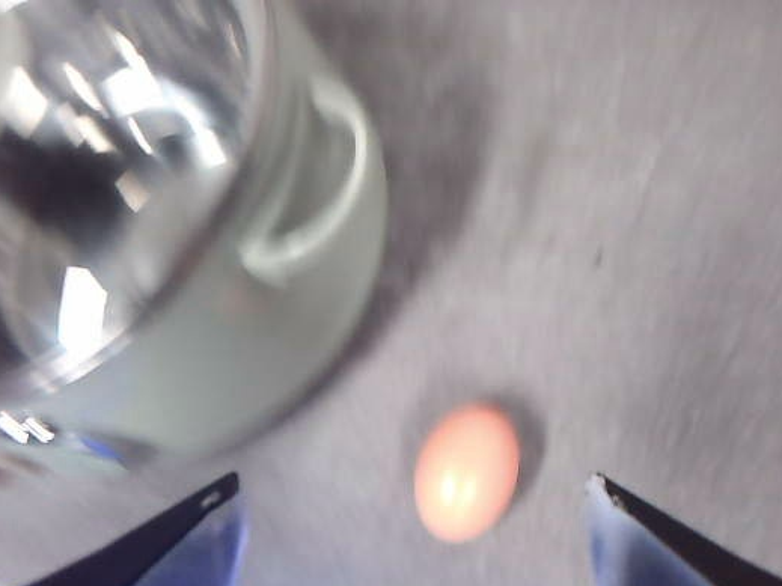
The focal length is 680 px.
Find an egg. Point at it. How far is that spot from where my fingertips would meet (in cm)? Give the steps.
Where the fingertips would meet: at (415, 490), depth ≈ 13.4 cm
Egg: at (466, 472), depth ≈ 28.3 cm
Forward = object depth − fingertip depth = 28.3 − 13.4 = 14.9 cm
Right of the fingertips ≈ 2.1 cm
Down from the fingertips ≈ 2.1 cm
Straight-line distance = √(forward² + right² + down²) = √(14.9² + 2.1² + 2.1²) = 15.2 cm
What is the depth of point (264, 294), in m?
0.261
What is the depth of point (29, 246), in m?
0.376
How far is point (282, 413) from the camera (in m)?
0.356
